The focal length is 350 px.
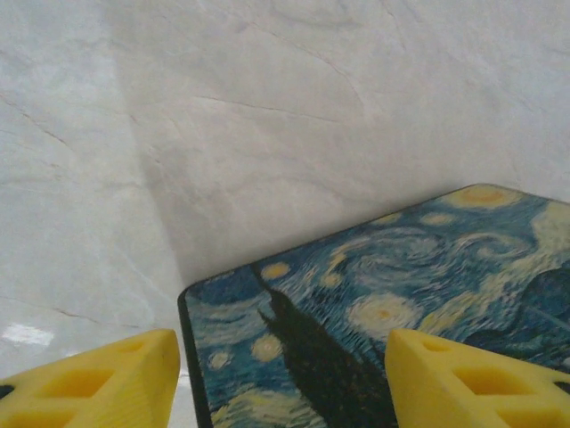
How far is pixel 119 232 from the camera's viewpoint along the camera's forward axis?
214 mm

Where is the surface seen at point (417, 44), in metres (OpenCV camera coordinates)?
(0.104, -0.129, 0.262)

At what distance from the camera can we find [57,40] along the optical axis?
19.2cm

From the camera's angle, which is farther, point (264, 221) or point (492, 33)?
point (492, 33)

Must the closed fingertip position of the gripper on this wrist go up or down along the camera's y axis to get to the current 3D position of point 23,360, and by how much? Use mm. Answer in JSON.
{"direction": "down", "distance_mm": 52}

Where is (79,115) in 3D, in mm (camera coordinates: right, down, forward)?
(-115, -57, 199)

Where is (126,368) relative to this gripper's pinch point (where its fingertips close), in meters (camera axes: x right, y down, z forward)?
(-0.031, -0.005, -0.024)

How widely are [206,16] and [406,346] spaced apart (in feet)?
0.71

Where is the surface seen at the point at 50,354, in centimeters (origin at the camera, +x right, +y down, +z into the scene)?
(-14.0, 8.5, 21.1)

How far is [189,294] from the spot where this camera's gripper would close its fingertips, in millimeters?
137

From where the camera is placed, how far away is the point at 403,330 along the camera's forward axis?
8.6cm

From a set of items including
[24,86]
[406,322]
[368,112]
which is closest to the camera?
[406,322]

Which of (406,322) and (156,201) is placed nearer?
(406,322)

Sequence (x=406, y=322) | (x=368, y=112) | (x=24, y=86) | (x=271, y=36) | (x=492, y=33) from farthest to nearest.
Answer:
1. (x=492, y=33)
2. (x=368, y=112)
3. (x=271, y=36)
4. (x=24, y=86)
5. (x=406, y=322)

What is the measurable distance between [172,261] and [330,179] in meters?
0.12

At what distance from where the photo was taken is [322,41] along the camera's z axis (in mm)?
239

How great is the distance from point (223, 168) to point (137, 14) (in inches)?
4.00

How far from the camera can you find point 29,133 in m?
0.19

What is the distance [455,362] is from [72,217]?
0.688 ft

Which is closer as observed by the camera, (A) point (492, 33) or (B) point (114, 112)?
(B) point (114, 112)

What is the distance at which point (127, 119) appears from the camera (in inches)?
8.17

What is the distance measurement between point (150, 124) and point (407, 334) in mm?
188

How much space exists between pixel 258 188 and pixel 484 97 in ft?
0.68

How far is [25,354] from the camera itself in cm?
20.6

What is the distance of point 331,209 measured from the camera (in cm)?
25.8

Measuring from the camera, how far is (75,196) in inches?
8.03

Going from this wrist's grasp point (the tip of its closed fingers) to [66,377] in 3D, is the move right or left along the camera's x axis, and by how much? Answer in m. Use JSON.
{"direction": "left", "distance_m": 0.043}
